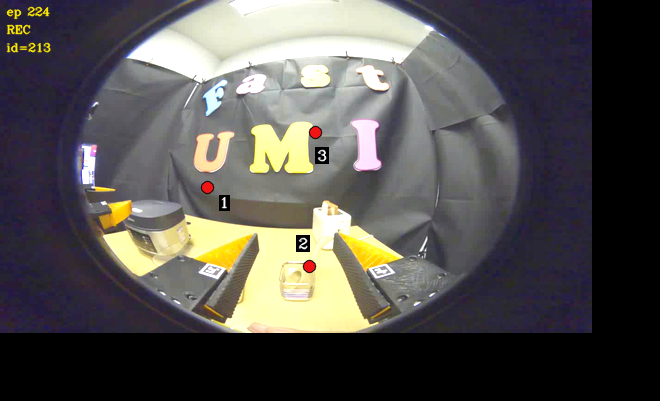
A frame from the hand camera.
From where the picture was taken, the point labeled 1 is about 86 centimeters away.
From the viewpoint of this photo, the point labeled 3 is 81 centimeters away.
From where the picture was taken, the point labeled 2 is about 28 centimeters away.
